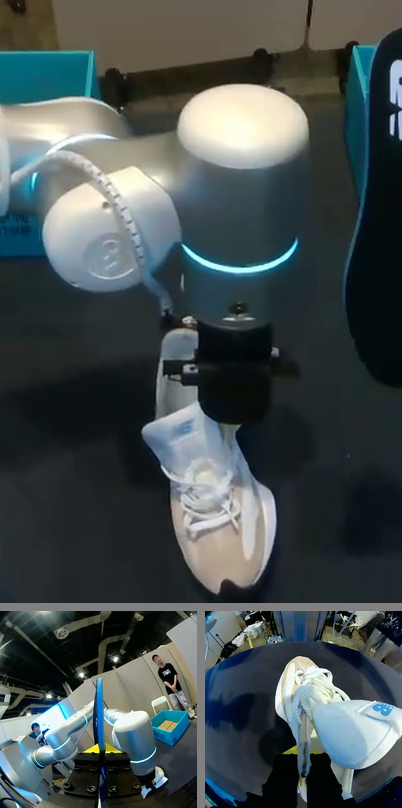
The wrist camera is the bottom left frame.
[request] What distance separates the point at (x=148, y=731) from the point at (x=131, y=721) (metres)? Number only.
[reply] 0.045
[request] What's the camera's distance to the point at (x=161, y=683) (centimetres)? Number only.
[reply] 163.7
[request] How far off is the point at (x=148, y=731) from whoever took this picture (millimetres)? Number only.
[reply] 164
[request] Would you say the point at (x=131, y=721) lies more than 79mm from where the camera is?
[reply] yes
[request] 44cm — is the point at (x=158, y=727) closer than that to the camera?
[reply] no
